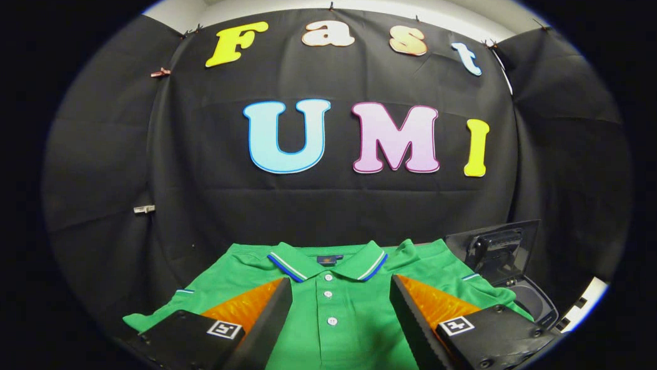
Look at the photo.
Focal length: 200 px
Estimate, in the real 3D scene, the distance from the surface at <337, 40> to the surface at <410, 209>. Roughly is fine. About 91 centimeters apart.
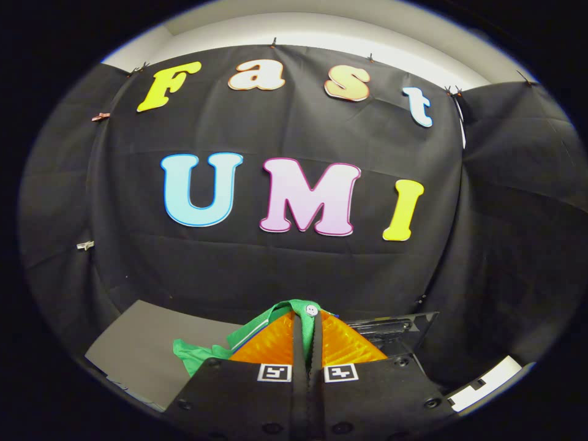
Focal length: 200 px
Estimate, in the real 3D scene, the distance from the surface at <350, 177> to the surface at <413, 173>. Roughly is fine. About 31 centimeters apart.
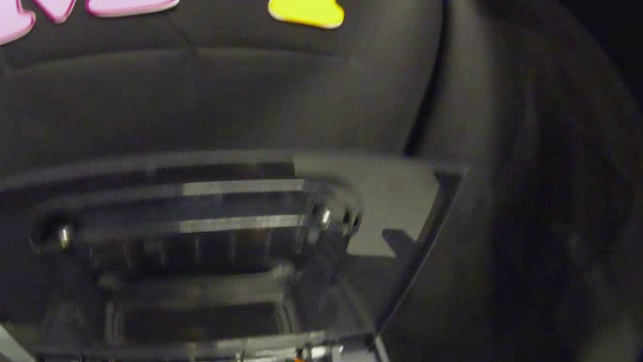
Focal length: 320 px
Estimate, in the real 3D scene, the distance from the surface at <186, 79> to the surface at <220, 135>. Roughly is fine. About 15 centimeters apart.
